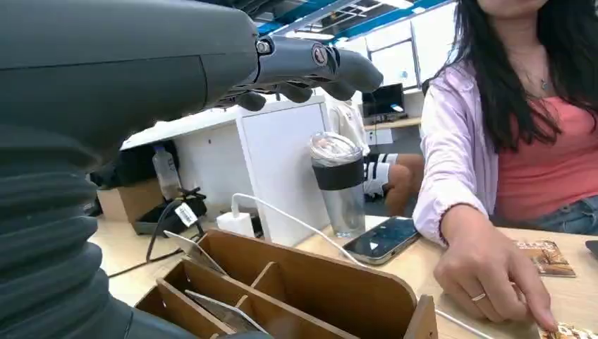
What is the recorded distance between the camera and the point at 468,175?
51.0cm

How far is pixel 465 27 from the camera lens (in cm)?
62.0

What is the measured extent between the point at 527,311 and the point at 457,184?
0.23 metres

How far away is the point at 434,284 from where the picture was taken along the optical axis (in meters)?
0.34

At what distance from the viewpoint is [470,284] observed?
0.27 m

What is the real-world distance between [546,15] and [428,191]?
45.2cm

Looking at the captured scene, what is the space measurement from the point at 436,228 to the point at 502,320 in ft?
0.50

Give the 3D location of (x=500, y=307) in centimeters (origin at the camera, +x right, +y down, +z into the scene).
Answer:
(16.5, 11.5, 25.1)

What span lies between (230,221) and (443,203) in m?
0.30

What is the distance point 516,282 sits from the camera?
10.31 inches

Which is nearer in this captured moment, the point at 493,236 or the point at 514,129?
the point at 493,236

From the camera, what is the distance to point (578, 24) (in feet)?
1.82

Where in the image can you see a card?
(194,251)

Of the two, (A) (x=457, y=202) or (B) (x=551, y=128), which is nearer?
(A) (x=457, y=202)

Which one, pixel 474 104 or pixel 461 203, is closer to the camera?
pixel 461 203

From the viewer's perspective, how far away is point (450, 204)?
1.281ft

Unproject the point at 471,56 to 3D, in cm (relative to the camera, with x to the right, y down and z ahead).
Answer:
(34.7, -23.7, 62.1)

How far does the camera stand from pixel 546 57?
0.59 m
